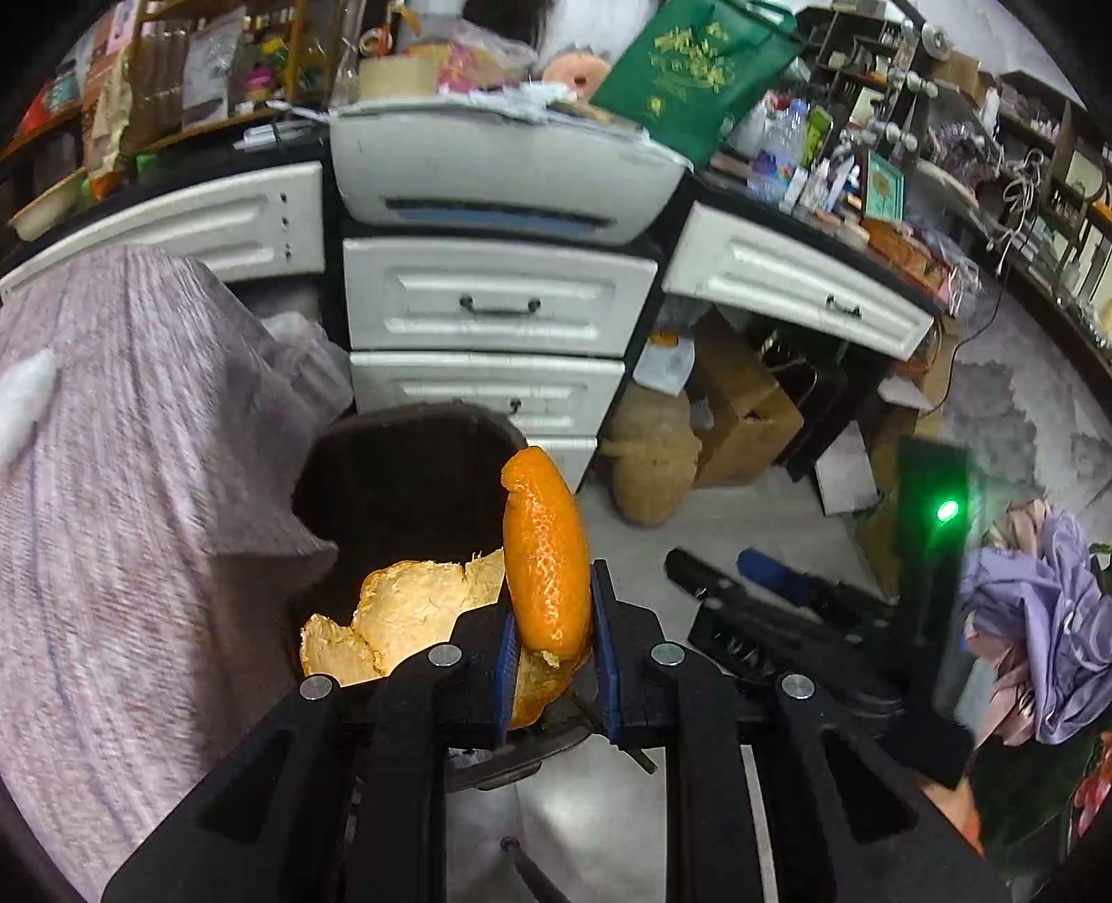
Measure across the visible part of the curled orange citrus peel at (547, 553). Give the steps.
True size ≈ 2.0 cm
Opposite edges: (503, 557), (588, 551)
Apparent size = √((588 - 503)² + (557 - 551)²) = 85 px
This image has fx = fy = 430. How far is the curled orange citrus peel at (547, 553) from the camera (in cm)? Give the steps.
Depth = focal length × true size / apparent size = 430 × 2.0 / 85 = 10.1 cm
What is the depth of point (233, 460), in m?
0.128
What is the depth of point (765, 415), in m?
0.974
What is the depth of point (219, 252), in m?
0.364
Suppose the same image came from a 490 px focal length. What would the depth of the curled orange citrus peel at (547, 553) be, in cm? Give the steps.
Depth = focal length × true size / apparent size = 490 × 2.0 / 85 = 11.5 cm
